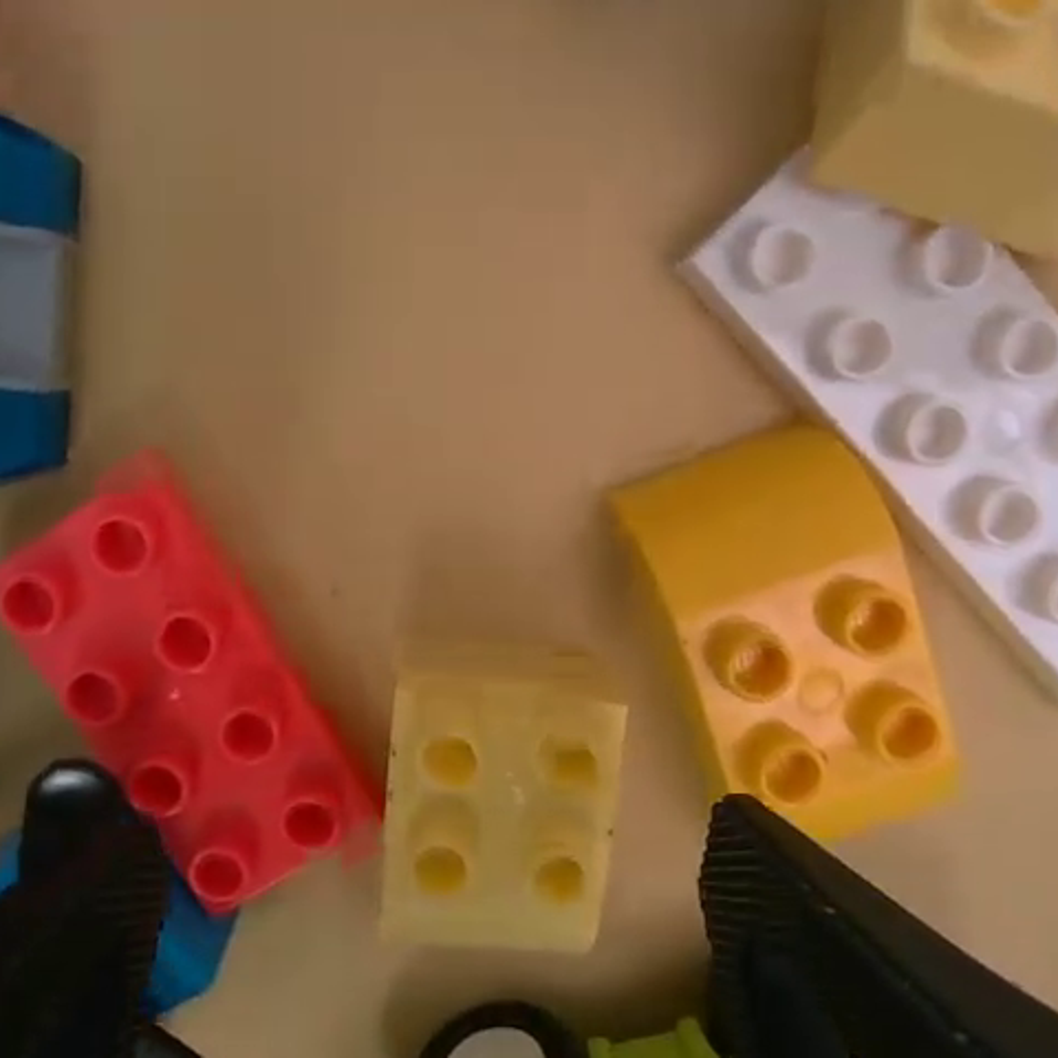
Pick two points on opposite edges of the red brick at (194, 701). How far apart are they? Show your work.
Actual span ≈ 6.2 cm
Endpoints: (66, 519), (306, 859)
Apparent span = √((306 - 66)² + (859 - 519)²) = 416 px
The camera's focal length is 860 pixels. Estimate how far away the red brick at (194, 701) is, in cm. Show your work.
Distance = focal length · actual span / apparent span = 860 · 6.2 / 416 = 12.8 cm
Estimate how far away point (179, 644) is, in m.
0.126
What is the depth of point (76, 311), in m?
0.129
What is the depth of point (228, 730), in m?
0.128
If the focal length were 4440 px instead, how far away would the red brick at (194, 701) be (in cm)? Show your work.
Distance = focal length · actual span / apparent span = 4440 · 6.2 / 416 = 66.2 cm
